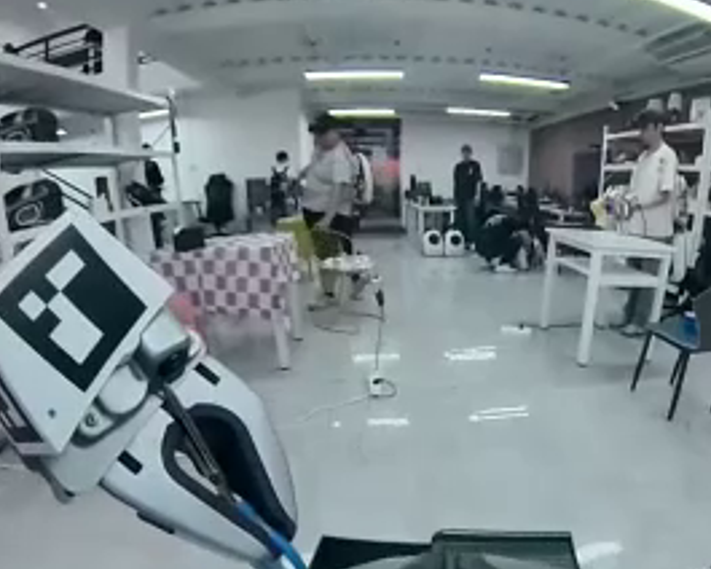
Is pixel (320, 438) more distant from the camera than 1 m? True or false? true
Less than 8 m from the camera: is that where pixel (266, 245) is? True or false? true
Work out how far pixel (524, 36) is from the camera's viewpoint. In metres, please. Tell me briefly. Approximately 6.07 m.
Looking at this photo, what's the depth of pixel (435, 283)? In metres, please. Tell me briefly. Maybe 6.56 m.
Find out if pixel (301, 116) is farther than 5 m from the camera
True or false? true
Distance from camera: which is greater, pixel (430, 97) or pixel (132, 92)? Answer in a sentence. The more distant is pixel (430, 97).
